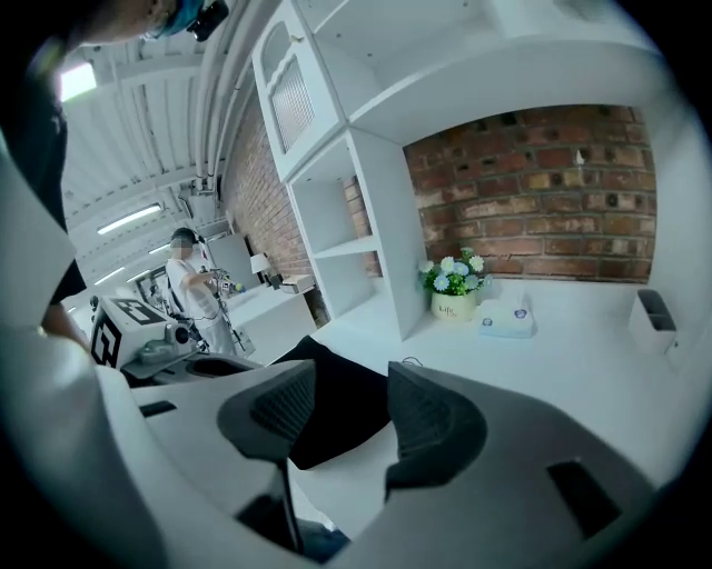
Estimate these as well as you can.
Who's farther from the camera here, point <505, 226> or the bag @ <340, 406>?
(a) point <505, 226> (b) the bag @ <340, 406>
a
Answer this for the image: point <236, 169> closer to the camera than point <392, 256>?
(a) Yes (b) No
b
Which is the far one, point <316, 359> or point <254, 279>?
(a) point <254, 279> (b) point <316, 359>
a
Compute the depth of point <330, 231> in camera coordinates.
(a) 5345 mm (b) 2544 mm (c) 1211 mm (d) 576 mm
d
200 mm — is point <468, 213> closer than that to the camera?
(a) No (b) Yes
a
